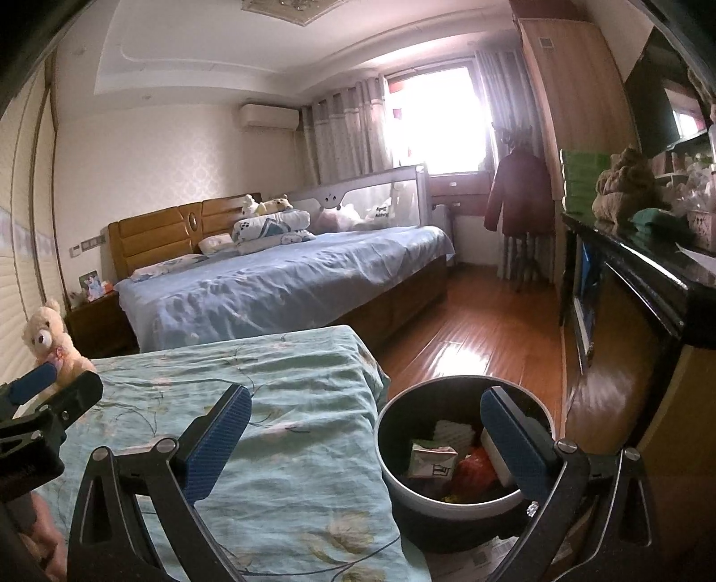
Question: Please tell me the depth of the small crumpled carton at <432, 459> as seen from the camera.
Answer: 0.8 ft, roughly.

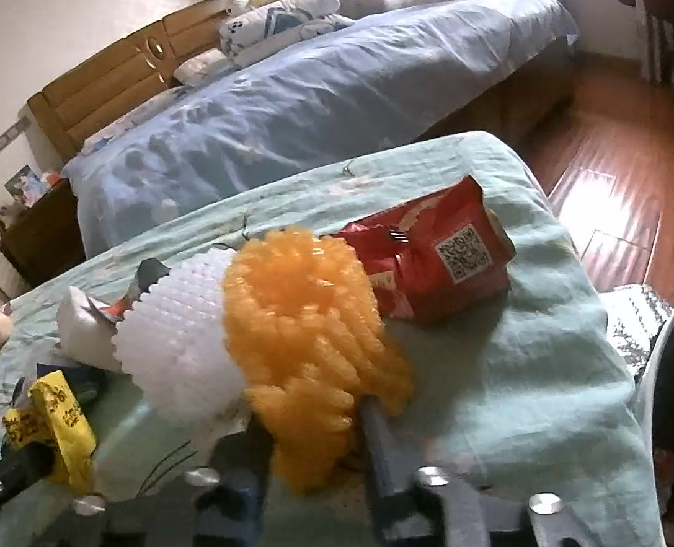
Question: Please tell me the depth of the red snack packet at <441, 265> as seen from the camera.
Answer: 0.4 ft, roughly.

